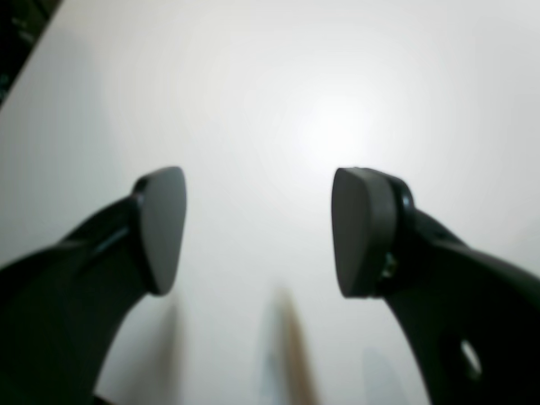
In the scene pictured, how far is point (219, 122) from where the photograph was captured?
0.230 meters

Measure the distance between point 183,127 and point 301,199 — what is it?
4.19 inches

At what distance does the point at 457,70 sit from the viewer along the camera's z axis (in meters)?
0.220

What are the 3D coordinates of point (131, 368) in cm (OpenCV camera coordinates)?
(-9.0, 10.8, 19.4)

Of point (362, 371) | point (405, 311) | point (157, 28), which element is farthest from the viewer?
point (157, 28)

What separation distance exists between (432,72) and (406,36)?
0.036 m

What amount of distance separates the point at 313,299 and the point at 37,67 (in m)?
0.306

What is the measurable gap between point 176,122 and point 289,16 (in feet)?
0.413

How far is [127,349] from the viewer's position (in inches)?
7.82

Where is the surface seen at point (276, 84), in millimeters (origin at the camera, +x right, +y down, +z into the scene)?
(5, -90, 233)

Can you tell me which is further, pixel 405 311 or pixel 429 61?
pixel 429 61

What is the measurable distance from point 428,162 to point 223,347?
0.180 meters

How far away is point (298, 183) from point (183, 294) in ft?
0.356

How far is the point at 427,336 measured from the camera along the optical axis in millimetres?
75

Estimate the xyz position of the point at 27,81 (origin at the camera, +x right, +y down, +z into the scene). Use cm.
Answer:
(-21.5, -10.7, 26.3)

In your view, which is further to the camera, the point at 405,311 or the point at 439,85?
the point at 439,85

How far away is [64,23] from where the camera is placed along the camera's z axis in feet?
0.905

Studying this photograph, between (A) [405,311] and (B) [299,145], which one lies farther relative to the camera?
(B) [299,145]

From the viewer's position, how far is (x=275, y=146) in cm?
22.0

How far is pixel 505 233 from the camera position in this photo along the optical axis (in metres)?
0.191

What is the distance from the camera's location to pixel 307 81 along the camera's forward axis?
0.231 m

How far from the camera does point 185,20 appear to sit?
0.851 ft

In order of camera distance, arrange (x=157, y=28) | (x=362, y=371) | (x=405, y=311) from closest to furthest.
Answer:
1. (x=405, y=311)
2. (x=362, y=371)
3. (x=157, y=28)
